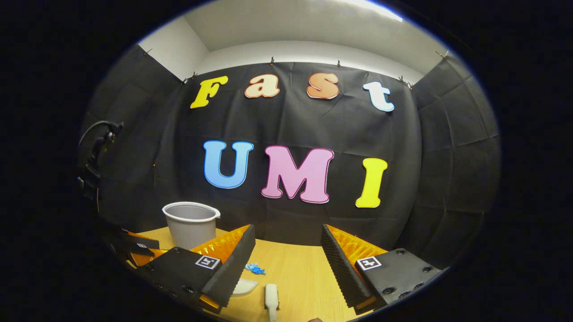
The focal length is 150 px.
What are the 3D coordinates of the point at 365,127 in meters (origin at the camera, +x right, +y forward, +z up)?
(0.469, 0.745, 0.253)

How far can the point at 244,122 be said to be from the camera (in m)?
0.801

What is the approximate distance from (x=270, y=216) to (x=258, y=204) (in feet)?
0.325

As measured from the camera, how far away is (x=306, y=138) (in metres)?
0.761

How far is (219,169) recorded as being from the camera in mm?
766

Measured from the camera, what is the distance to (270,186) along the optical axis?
0.736 m

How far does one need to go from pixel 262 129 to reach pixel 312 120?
11.47 inches

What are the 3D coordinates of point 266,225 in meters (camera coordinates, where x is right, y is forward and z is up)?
(-0.116, 0.717, -0.381)

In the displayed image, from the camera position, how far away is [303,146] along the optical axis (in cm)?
75.4

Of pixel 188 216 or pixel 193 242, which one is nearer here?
pixel 193 242

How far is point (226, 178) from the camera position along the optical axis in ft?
2.486

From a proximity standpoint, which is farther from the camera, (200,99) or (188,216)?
(200,99)

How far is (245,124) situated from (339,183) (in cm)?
65.8

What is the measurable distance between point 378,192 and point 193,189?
3.679ft

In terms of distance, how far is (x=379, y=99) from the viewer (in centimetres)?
77.7

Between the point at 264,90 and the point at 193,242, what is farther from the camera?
the point at 264,90

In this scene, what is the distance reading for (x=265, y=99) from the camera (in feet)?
2.710
